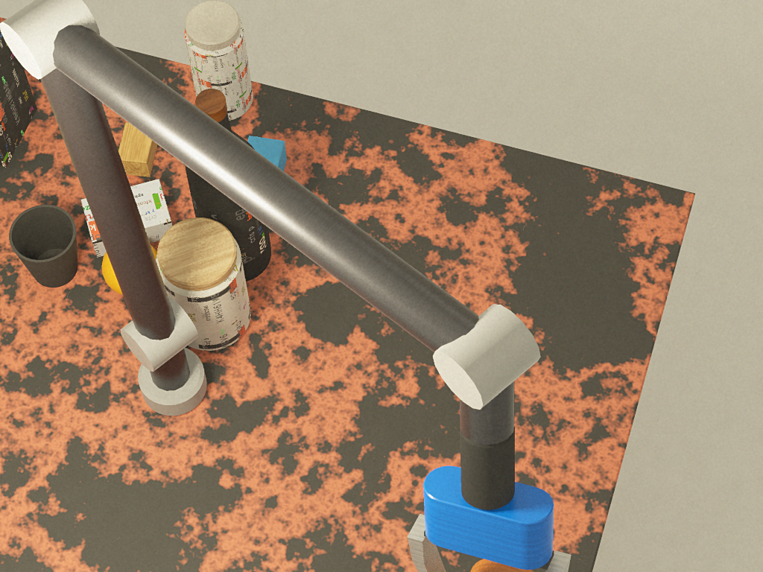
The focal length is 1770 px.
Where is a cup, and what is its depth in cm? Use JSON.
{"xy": [46, 244], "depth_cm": 199.6}
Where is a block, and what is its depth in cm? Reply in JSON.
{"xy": [136, 151], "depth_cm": 203.3}
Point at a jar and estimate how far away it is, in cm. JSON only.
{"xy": [206, 280], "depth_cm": 181.6}
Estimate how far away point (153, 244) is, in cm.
201.0
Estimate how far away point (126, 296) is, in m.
1.721
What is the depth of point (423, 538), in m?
1.446
